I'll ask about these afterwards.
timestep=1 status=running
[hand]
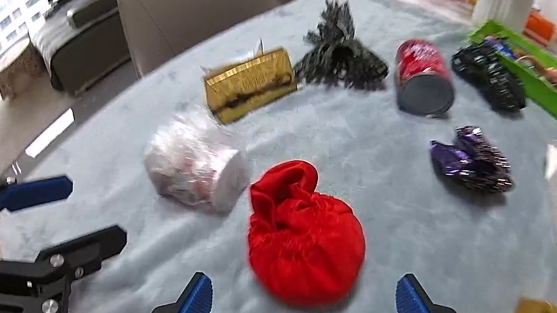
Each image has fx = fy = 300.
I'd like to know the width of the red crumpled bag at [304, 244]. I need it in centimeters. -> 9 centimeters
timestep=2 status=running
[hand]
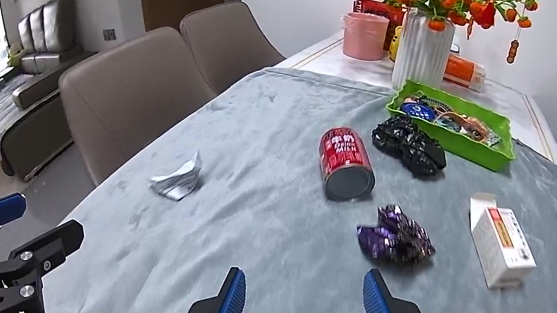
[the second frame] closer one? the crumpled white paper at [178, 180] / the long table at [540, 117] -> The crumpled white paper
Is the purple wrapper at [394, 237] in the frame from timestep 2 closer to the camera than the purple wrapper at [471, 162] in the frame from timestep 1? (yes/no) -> No
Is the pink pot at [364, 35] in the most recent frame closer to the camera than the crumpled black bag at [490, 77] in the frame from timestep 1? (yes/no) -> No
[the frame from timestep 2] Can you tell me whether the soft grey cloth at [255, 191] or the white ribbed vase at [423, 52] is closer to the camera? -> The soft grey cloth
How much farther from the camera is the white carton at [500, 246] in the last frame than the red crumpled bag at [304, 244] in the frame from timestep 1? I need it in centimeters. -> 11 centimeters
